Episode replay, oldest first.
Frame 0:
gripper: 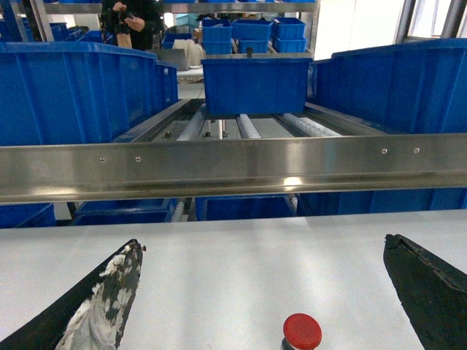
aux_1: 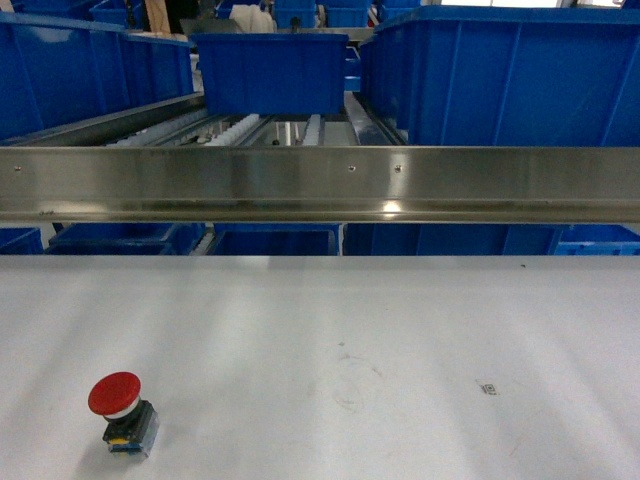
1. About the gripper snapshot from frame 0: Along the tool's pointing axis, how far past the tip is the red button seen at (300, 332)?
98 mm
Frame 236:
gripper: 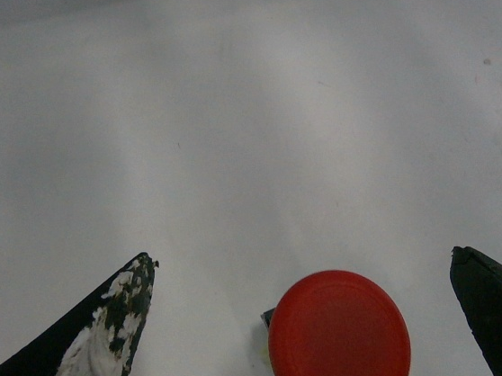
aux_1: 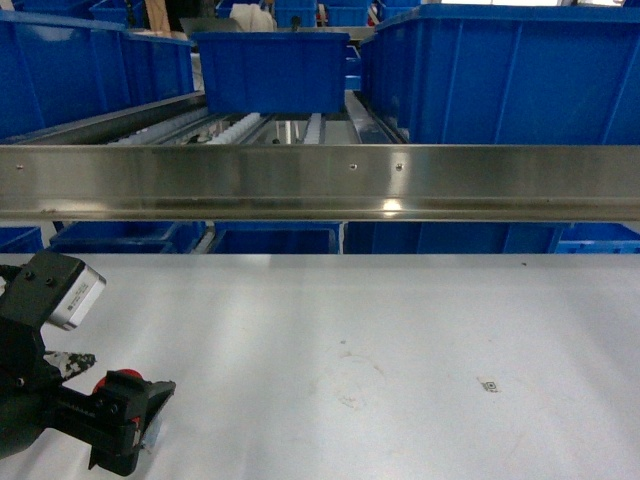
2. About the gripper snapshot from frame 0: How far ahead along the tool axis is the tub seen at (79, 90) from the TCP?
375 mm
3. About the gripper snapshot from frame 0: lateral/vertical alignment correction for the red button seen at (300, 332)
right by 51 mm, down by 202 mm
